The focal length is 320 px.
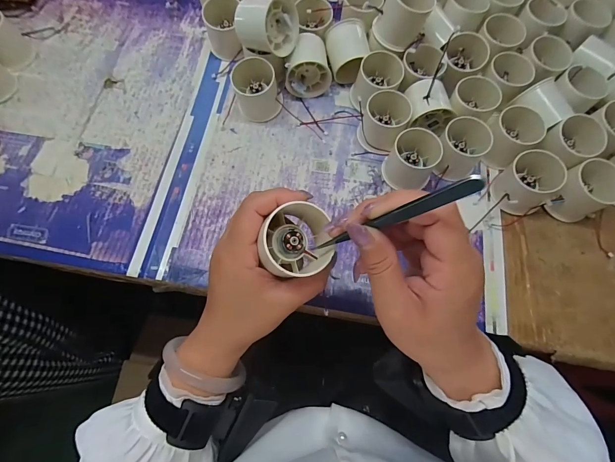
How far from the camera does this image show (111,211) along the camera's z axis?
0.365 metres

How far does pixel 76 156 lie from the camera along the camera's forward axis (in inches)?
15.25

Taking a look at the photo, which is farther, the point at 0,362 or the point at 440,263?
the point at 0,362

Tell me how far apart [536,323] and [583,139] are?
0.219 m

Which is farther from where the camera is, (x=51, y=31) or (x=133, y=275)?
(x=51, y=31)

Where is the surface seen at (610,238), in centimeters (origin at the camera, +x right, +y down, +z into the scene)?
(33.7, 0.9, 35.9)

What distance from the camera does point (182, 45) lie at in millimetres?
444

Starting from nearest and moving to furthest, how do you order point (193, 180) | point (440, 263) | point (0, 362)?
point (440, 263) < point (193, 180) < point (0, 362)

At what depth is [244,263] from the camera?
0.226 meters

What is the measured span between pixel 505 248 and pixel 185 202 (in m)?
0.361

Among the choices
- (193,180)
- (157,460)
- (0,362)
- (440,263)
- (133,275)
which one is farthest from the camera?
(0,362)

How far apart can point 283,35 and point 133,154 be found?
0.744 ft

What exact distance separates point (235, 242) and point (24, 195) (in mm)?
315

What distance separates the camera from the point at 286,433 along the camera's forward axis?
0.987ft

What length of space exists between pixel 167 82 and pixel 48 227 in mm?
229

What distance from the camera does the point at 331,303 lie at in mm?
308

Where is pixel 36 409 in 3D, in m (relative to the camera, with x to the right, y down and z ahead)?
(-0.784, 0.515, 0.934)

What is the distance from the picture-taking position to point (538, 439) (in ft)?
0.707

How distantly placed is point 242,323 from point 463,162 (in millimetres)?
302

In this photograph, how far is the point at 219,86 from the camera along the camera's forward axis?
422 mm

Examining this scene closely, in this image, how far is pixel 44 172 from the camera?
1.249 ft

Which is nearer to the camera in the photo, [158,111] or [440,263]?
[440,263]

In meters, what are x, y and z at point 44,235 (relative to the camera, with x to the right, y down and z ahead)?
(-0.288, 0.005, 0.354)
